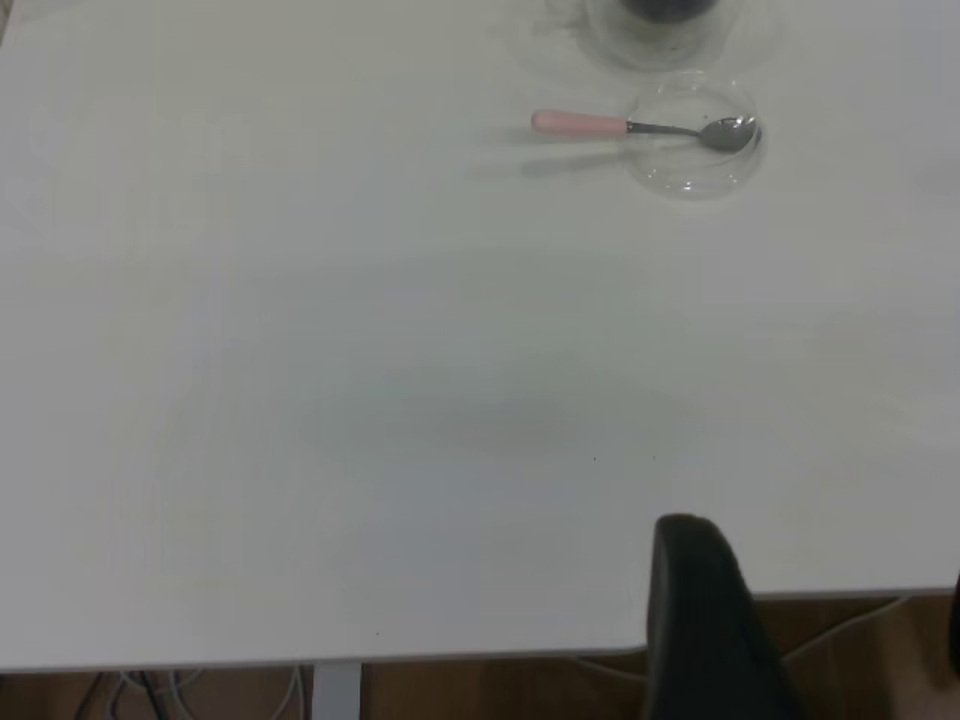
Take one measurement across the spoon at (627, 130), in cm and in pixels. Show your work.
Actual size ≈ 14.2 cm
Edge pixels: (532, 127), (753, 135)
Size in pixels = √((753 - 532)² + (135 - 127)²) = 221 px
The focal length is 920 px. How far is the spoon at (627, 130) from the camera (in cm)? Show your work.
Depth = focal length × actual size / size in pixels = 920 × 14.2 / 221 = 59.1 cm
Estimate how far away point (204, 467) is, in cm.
48.9
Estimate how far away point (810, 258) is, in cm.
53.9
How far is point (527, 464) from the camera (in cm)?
48.7
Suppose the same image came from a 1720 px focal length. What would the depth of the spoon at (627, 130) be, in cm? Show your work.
Depth = focal length × actual size / size in pixels = 1720 × 14.2 / 221 = 110.5 cm
